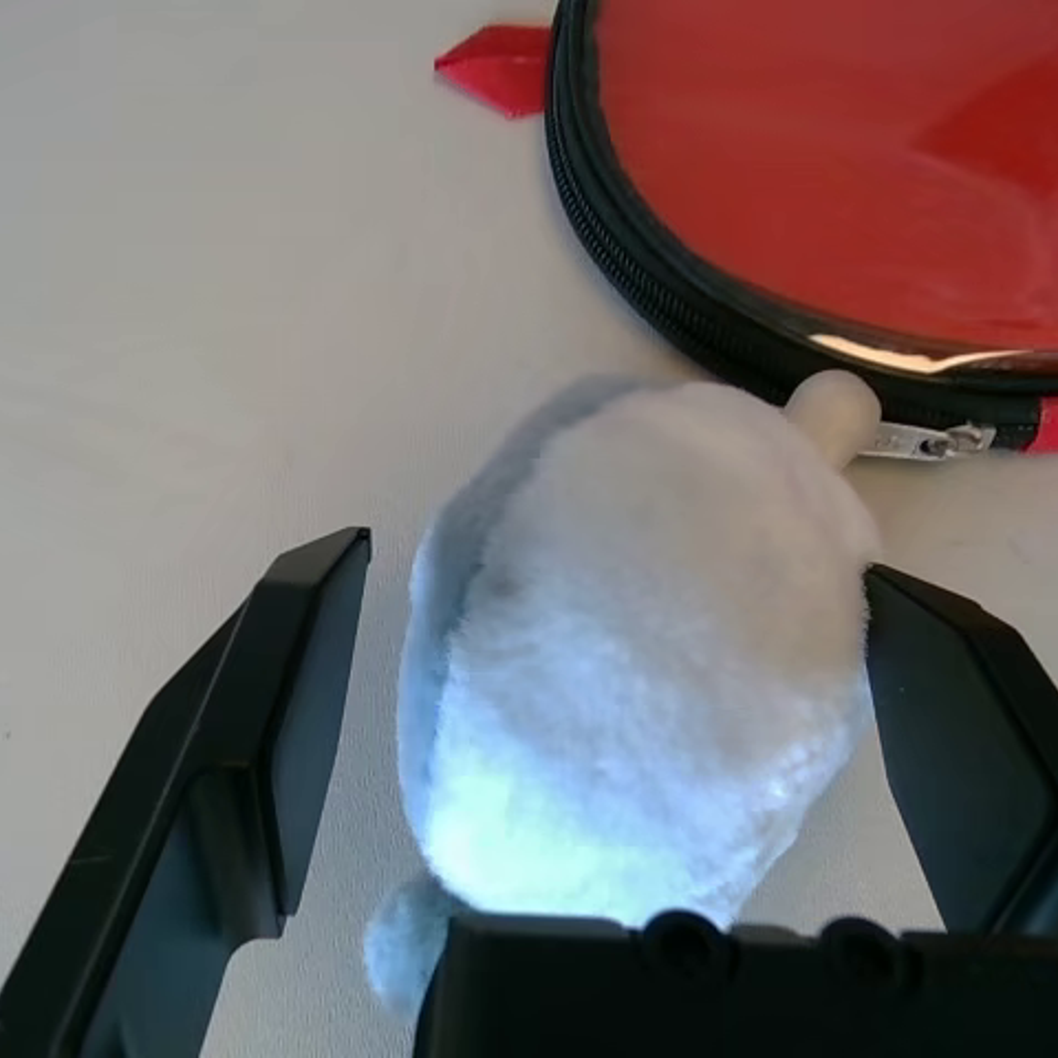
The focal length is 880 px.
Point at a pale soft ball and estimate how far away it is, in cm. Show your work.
Pixel: (638, 651)
Opposite edges: (399, 682), (868, 706)
Apparent size = √((868 - 399)² + (706 - 682)²) = 470 px
Physical size ≈ 6.6 cm
Depth = focal length · physical size / apparent size = 880 · 6.6 / 470 = 12.4 cm
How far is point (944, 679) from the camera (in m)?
0.10
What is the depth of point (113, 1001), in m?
0.06
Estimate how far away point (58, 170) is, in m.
0.23
